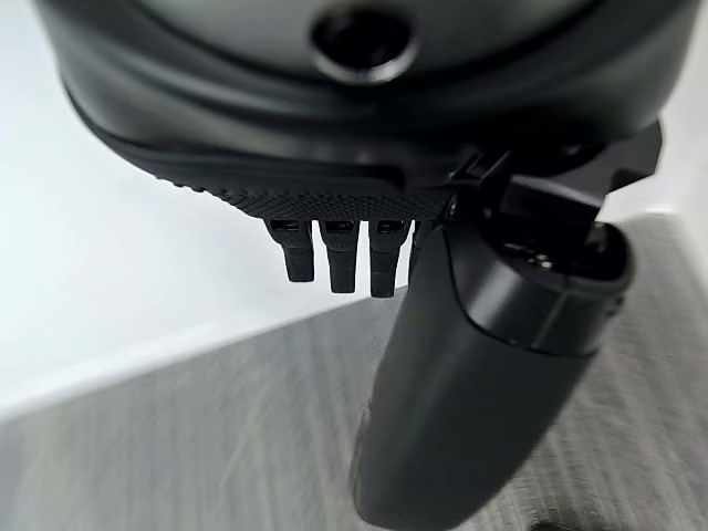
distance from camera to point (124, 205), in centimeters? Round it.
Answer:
39 centimeters.
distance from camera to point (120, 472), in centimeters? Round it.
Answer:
63 centimeters.
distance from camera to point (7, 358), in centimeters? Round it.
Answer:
65 centimeters.
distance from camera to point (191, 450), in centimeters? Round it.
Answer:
60 centimeters.
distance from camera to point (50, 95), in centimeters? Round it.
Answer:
28 centimeters.
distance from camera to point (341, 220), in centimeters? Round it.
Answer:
9 centimeters.
